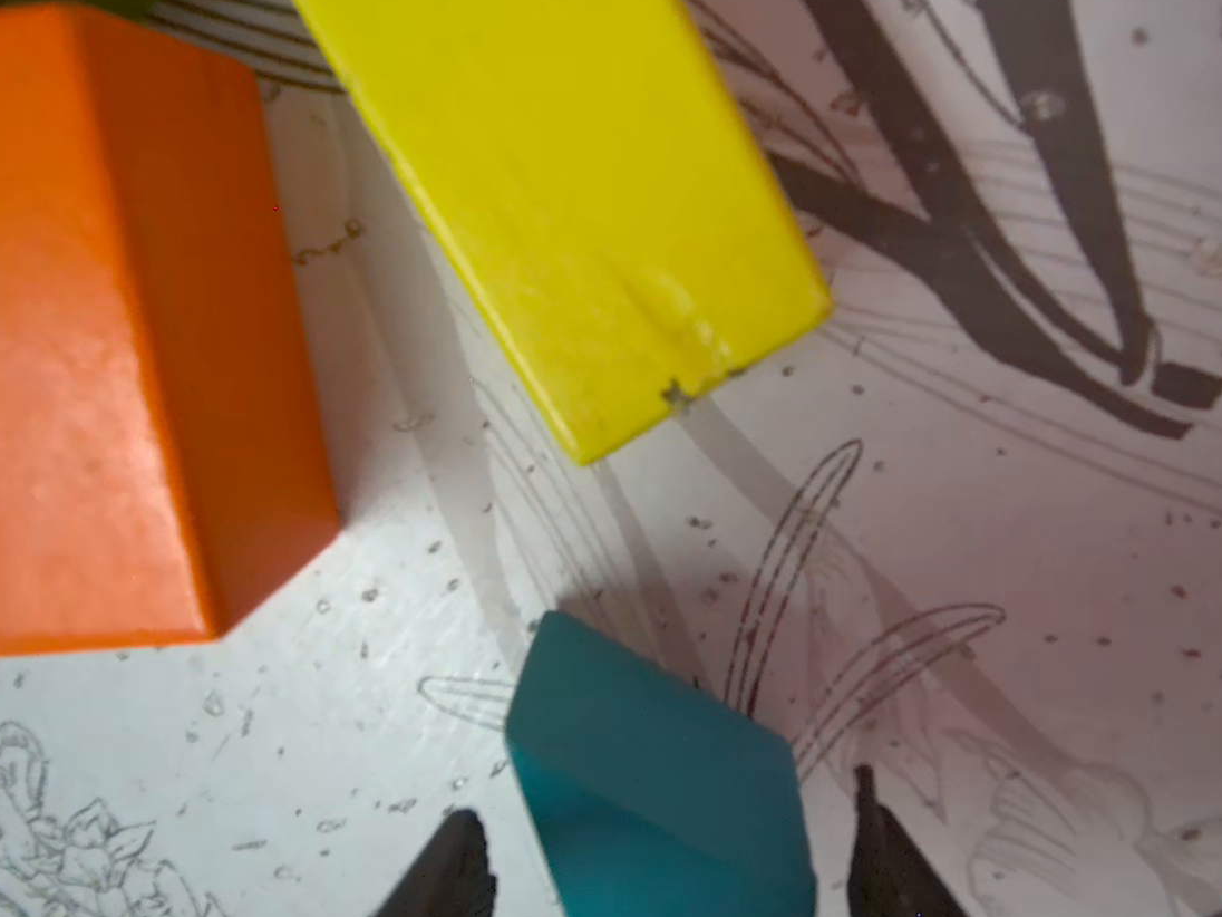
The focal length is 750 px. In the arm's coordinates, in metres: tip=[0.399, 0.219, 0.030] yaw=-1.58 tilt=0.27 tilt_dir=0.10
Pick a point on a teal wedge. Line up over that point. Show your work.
Teal wedge: pixel (658, 882)
Spot straight below the gripper: (667, 856)
Error right in the image ≈ -0.001 m
Error up in the image ≈ 0.004 m
Image right, in the arm's axes = (cos(yaw), sin(yaw)) = (cos(-1.58), sin(-1.58)) = (-0.009, -1.000)
Image up, in the arm's axes = (-sin(yaw), cos(yaw)) = (1.000, -0.009)
Move = error right × image right + error up × image up = -0.001 × (-0.009, -1.000) + 0.004 × (1.000, -0.009) = (0.004, 0.001) m
Goal = tip + move = (0.399, 0.219) + (0.004, 0.001) = (0.403, 0.220) m
Length of the move = √(0.004² + 0.001²) = 0.004 m
Already lined up (within 0.02 m)? 0.004 < 0.02, so yes
